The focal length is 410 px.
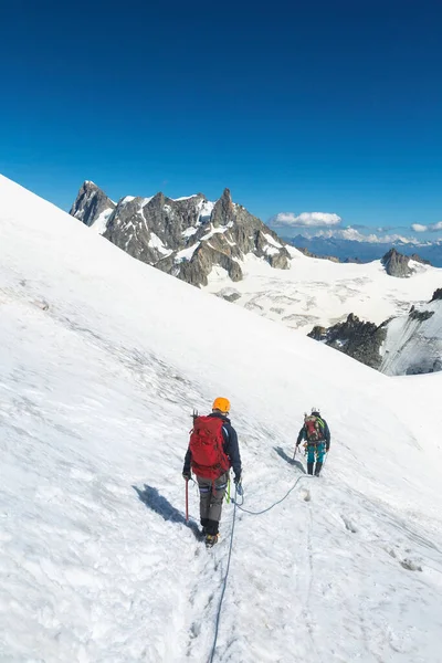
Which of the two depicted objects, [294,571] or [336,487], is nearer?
[294,571]

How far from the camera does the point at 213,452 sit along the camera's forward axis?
6918mm

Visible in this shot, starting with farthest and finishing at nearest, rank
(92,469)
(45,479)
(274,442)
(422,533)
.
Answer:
(274,442), (422,533), (92,469), (45,479)

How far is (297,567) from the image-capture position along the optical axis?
287 inches

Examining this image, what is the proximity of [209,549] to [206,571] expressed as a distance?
61 cm

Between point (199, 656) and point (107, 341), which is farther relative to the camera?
point (107, 341)

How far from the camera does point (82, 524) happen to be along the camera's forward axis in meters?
6.05

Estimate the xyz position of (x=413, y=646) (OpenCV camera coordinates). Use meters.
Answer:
(2.71, 4.44, 5.76)

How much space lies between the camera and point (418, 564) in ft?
28.8

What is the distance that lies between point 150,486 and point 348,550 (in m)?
4.29

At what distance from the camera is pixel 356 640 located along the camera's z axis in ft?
18.8

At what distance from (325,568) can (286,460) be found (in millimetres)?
7654

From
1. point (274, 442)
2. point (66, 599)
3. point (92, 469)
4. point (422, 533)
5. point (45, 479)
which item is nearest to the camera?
point (66, 599)

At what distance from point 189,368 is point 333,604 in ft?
54.0

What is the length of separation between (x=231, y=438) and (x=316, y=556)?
3.04 metres

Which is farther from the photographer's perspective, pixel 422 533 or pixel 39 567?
pixel 422 533

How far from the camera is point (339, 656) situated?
540 centimetres

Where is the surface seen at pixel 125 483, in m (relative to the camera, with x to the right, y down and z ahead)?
(-1.90, 3.01, 8.11)

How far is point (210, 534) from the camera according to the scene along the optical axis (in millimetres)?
7219

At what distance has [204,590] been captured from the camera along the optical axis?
6.05 m

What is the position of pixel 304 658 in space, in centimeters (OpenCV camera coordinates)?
(108, 422, 529)

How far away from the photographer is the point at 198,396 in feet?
60.5

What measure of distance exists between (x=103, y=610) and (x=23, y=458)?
302cm
